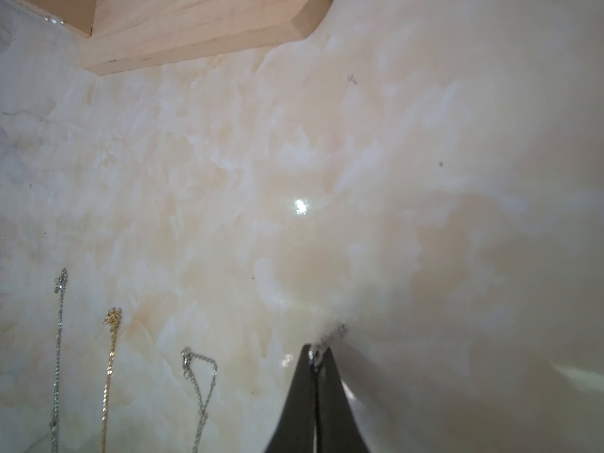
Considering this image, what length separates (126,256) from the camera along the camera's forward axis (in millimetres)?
194

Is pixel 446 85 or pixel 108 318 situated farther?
pixel 108 318

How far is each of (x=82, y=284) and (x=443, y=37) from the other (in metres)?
0.304

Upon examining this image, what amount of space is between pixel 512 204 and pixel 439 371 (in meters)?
0.054

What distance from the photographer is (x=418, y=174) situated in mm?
86

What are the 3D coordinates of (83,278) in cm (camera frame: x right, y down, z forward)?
(-19.0, 4.2, 23.4)

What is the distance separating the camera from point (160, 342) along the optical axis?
0.551 feet

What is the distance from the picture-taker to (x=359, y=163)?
0.097 metres

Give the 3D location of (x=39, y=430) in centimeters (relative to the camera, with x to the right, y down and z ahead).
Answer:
(-26.5, 19.2, 27.8)

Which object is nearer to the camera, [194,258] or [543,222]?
[543,222]

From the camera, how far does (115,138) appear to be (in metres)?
0.210

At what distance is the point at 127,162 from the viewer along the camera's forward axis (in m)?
0.198

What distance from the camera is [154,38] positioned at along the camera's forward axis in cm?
15.9

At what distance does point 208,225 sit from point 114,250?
0.367ft

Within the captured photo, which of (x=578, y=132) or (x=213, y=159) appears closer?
(x=578, y=132)

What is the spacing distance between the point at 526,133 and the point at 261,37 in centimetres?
11.4

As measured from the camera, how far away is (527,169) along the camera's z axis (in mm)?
69

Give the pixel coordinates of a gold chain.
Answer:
(110, 352)
